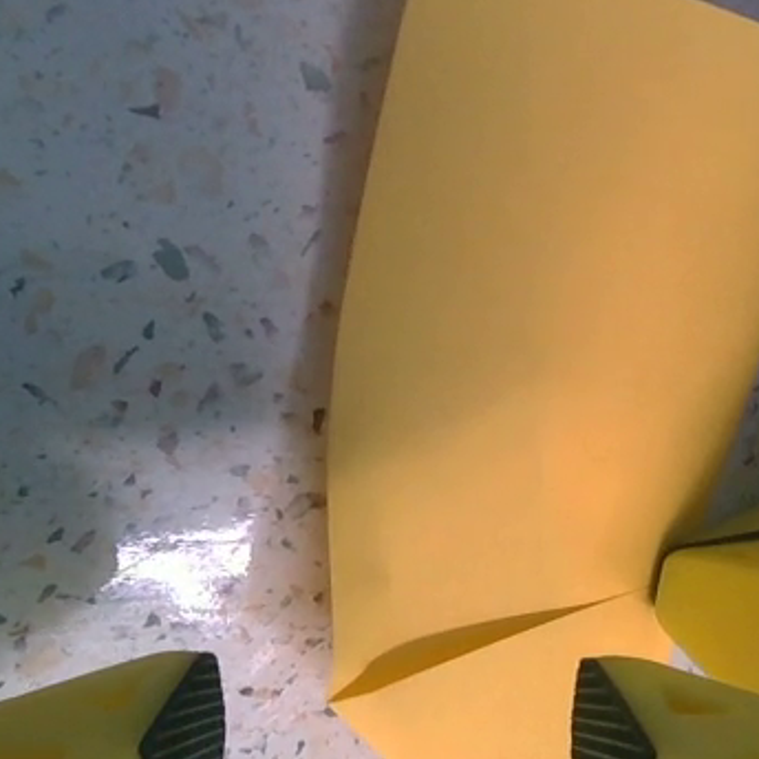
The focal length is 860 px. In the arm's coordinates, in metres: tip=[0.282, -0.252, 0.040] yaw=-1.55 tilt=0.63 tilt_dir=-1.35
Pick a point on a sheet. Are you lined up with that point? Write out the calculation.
Sheet: at (563, 292)
Going straight down, the gripper lands at: (271, 568)
Offset right in the image ~ 0.049 m
Offset up in the image ~ 0.032 m
Image right, in the arm's axes = (cos(yaw), sin(yaw)) = (cos(-1.55), sin(-1.55)) = (0.021, -1.000)
Image up, in the arm's axes = (-sin(yaw), cos(yaw)) = (1.000, 0.021)
Move = offset right * image right + offset up * image up = 0.049 * (0.021, -1.000) + 0.032 * (1.000, 0.021) = (0.033, -0.048) m
New position = tip + move = (0.282, -0.252) + (0.033, -0.048) = (0.315, -0.300) m
Distance to move = sqrt(0.033**2 + (-0.048)**2) = 0.058 m
Lined up (within 0.02 m)? 0.058 >= 0.02, so no
